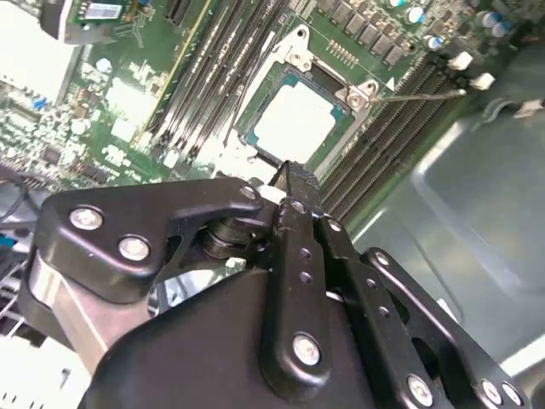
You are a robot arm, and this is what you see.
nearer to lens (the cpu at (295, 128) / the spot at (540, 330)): The spot at (540, 330).
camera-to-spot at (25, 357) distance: 22.6 cm.
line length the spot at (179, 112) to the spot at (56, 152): 9.6 cm.
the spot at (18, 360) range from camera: 22.6 cm.
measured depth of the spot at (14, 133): 23.2 cm.
